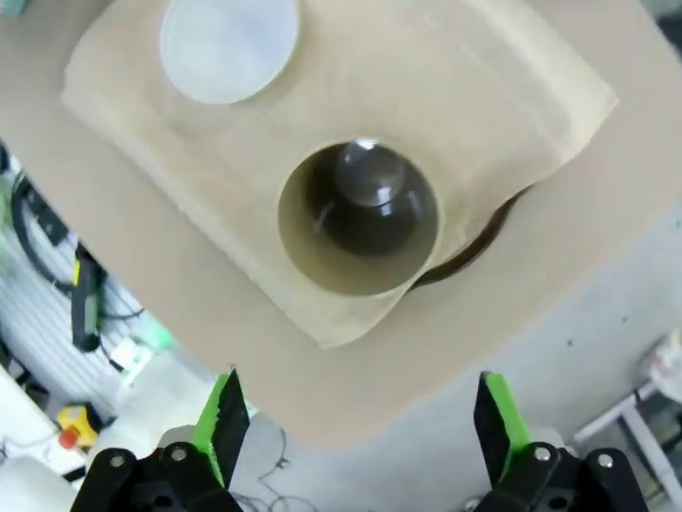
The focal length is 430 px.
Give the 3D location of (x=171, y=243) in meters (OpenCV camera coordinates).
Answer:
(-0.176, -0.014, 0.418)

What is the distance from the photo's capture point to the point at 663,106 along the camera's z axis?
0.999ft

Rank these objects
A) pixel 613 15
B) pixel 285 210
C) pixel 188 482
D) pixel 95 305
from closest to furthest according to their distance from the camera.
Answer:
pixel 188 482 < pixel 285 210 < pixel 613 15 < pixel 95 305

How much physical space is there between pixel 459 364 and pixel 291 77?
0.327m

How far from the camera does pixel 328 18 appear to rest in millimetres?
319

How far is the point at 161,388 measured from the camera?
0.577m

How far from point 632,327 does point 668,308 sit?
0.177 metres

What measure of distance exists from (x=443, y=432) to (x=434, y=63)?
153.9 centimetres

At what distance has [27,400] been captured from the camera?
68.6cm

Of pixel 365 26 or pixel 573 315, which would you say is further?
pixel 573 315

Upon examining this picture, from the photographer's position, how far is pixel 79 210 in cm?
41.9

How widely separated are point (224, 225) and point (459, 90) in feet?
0.814

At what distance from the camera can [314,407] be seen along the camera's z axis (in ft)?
1.544

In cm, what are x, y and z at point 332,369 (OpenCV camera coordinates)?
(-1.0, 12.2, 44.8)

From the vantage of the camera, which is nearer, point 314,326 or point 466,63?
point 466,63

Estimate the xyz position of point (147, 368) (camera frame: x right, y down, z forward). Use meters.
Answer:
(-0.302, 0.173, 0.598)

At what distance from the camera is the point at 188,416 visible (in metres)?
0.575

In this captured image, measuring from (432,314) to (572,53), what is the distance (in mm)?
282

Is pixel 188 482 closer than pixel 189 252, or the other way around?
pixel 188 482

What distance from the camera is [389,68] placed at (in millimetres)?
329

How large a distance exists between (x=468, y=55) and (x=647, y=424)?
1872 millimetres

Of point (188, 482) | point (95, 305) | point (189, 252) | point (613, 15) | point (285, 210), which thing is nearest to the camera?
point (188, 482)

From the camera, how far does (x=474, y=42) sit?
0.308m
